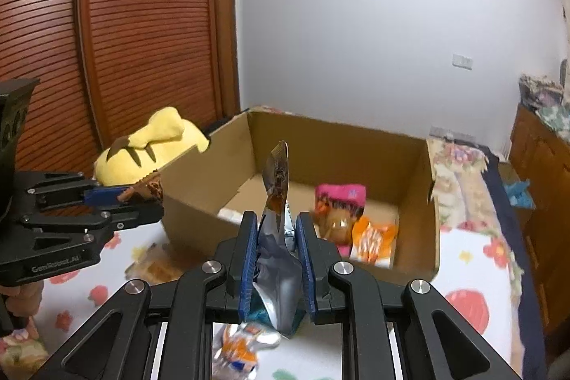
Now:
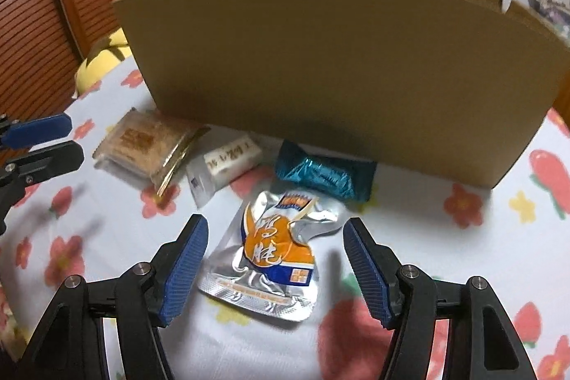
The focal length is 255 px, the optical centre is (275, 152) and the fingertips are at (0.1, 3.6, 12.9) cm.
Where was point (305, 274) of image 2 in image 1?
[251, 367]
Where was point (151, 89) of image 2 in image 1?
[170, 237]
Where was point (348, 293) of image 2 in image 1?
[276, 379]
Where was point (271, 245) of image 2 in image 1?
[235, 350]
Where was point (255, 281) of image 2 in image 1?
[225, 366]
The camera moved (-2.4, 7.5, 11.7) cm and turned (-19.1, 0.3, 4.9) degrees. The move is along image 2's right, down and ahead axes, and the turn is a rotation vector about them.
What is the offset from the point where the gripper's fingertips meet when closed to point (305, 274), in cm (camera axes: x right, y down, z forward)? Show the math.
In image 1: (251, 367)
Lens distortion: too large to triangulate
Depth ≈ 11.2 cm
Right of the camera ≈ 1.4 cm
Down from the camera ≈ 5.9 cm
From the fingertips = (right, down, depth) - fingertips = (1.4, 5.9, 11.2) - (0.1, 3.6, 12.9) = (1.3, 2.3, -1.7) cm
Would closing now pinch that exact spot? maybe
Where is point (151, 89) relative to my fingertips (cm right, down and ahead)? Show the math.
In image 1: (170, 237)
Lens distortion: too large to triangulate
Depth ≈ 20.9 cm
Right of the camera ≈ -11.3 cm
Down from the camera ≈ -5.8 cm
From the fingertips = (right, down, depth) - fingertips = (-11.3, -5.8, 20.9) - (0.1, 3.6, 12.9) = (-11.4, -9.4, 8.0) cm
Would closing now pinch that exact spot? no
